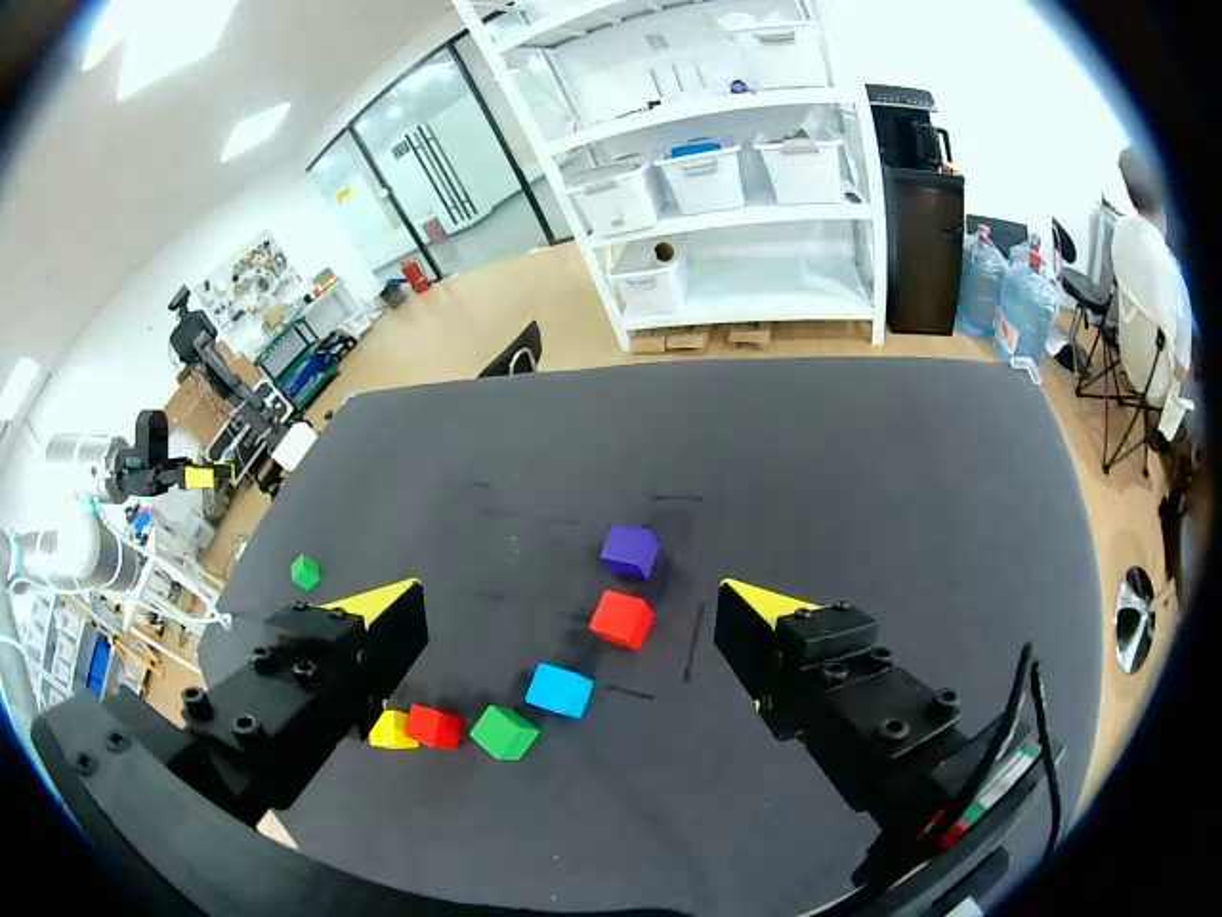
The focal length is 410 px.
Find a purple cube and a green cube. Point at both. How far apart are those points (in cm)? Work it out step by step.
Purple cube: at (631, 553), depth ~ 27.6 cm
Green cube: at (503, 734), depth ~ 21.1 cm
Gap in the image plane ~ 14.3 cm
Depth gap = 27.6 - 21.1 = 6.5 cm
Total distance = sqrt(gap in the image plane**2 + depth gap**2) = sqrt(14.3**2 + 6.5**2) = 15.7 cm
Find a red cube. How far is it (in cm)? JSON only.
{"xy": [621, 619], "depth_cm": 24.3}
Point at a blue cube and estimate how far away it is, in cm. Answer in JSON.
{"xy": [562, 692], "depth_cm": 22.2}
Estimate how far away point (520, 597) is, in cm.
31.7
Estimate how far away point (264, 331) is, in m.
3.00
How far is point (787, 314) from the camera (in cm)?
138.3
